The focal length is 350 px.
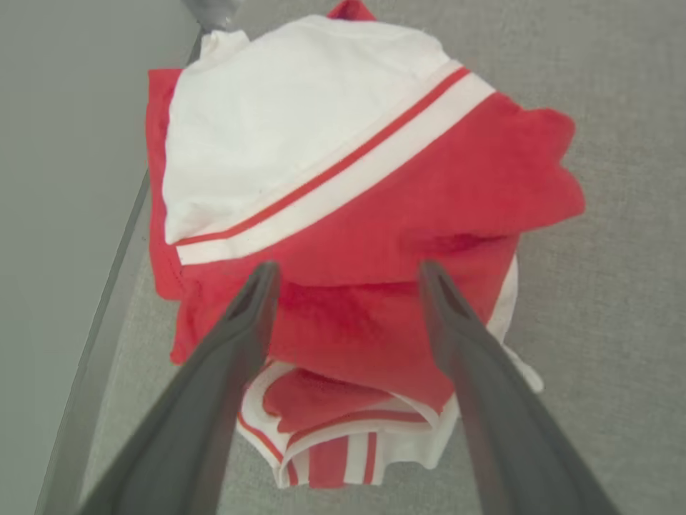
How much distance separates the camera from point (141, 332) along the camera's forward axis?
210mm

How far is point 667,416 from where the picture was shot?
0.462 feet

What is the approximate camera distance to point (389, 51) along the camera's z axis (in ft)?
0.441

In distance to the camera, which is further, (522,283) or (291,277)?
(522,283)

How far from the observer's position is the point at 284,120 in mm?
139

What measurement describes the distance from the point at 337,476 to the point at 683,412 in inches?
6.00

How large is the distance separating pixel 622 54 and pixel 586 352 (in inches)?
6.55

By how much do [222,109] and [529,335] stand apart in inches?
6.74

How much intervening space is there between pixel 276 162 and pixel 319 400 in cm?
9.5

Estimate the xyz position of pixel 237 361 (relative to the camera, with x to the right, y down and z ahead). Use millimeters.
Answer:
(-23, 22, 76)

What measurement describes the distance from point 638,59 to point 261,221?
222 mm

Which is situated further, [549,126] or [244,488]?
[244,488]

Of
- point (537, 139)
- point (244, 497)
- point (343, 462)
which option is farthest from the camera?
point (244, 497)

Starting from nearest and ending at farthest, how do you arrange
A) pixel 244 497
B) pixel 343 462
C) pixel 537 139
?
pixel 537 139 < pixel 343 462 < pixel 244 497

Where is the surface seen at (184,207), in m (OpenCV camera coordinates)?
(-0.070, -0.022, 0.156)

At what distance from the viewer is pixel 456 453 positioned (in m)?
0.156

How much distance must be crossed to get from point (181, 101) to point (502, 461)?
0.186 m

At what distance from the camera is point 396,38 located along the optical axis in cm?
13.6

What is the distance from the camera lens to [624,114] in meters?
0.170

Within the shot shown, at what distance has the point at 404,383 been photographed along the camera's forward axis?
127 mm

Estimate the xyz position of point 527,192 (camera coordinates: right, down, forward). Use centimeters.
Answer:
(6.7, -2.4, 12.3)

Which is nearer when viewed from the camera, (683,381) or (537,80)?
(683,381)

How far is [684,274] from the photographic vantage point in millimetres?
149
